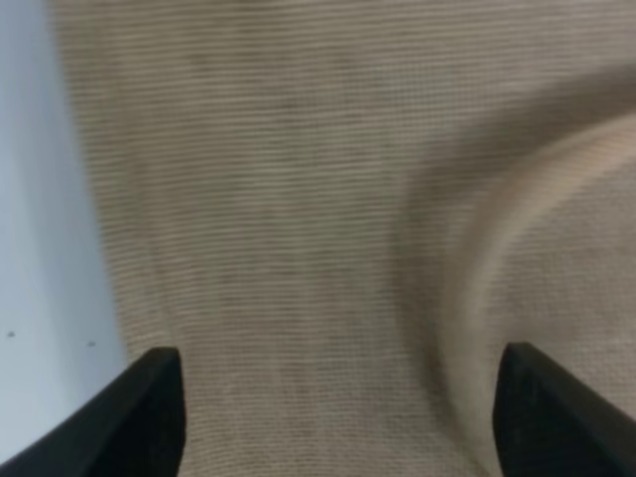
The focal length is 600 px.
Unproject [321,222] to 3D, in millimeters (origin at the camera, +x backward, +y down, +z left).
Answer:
(-153, -5, 0)

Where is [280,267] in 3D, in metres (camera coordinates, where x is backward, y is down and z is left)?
(-0.155, 0.007, 0.011)

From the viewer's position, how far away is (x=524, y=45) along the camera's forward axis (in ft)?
0.48

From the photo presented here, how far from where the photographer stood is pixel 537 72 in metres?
0.15

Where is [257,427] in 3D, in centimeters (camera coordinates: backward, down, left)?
(-16.1, 4.9, 1.7)

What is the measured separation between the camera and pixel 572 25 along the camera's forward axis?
147 millimetres

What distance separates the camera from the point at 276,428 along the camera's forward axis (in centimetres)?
16.1

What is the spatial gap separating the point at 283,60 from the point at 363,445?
102 millimetres

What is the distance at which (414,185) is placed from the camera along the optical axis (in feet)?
0.50

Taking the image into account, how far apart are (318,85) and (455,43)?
35 millimetres

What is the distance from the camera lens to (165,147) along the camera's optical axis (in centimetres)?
15.1

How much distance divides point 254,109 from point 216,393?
0.07 meters

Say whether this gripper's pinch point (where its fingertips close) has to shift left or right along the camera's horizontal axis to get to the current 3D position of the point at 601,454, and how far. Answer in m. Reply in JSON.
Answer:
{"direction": "right", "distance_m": 0.035}

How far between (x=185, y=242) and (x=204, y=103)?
3.5cm

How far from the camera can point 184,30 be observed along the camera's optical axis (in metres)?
0.15

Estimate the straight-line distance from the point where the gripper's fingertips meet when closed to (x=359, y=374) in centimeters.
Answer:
3.7

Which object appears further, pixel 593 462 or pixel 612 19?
pixel 612 19

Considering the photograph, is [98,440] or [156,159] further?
[156,159]

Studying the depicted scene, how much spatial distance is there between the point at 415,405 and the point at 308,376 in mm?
30

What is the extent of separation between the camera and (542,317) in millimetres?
156

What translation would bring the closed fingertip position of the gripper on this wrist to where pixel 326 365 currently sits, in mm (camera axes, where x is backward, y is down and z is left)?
(-35, 2, 3)

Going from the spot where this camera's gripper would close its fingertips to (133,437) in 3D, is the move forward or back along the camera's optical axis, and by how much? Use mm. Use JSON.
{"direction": "back", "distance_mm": 28}

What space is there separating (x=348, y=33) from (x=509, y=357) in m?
0.08

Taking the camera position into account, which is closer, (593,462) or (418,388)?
(593,462)

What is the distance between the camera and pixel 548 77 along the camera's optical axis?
0.488 feet
